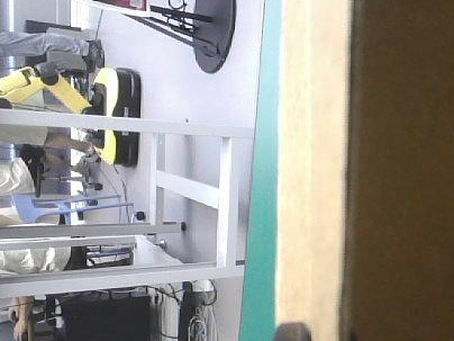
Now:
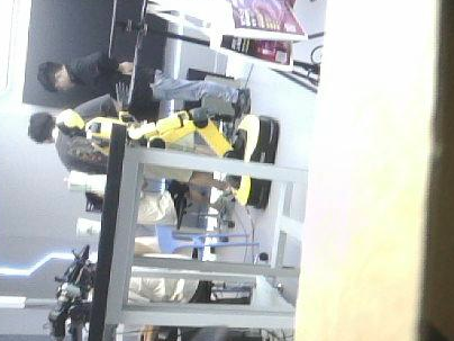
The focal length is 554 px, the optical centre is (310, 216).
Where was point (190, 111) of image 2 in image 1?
[36, 67]
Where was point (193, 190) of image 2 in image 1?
[50, 154]
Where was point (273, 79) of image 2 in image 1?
[129, 26]
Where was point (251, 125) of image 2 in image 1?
[108, 78]
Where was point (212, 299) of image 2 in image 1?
[89, 265]
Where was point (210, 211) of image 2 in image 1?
[72, 174]
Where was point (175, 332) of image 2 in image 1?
[53, 303]
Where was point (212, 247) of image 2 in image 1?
[80, 211]
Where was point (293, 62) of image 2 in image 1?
[150, 7]
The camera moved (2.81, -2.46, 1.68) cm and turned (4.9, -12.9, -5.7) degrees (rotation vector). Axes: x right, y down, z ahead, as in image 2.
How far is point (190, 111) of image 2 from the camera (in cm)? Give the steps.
In image 1: (36, 67)
Lens distortion: small
Corrected for the turn = (36, 67) rotated by (-4.9, 12.9, 5.7) degrees = (193, 108)
Parallax in x = 193 − 190 = 3 px, too small to triangulate
Estimated depth ≈ 357.6 cm
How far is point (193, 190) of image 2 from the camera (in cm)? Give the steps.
In image 1: (50, 154)
Lens distortion: small
Corrected for the turn = (50, 154) rotated by (-4.9, 12.9, 5.7) degrees = (195, 187)
Parallax in y = 187 − 190 = -3 px, too small to triangulate
Estimated depth ≈ 451.3 cm
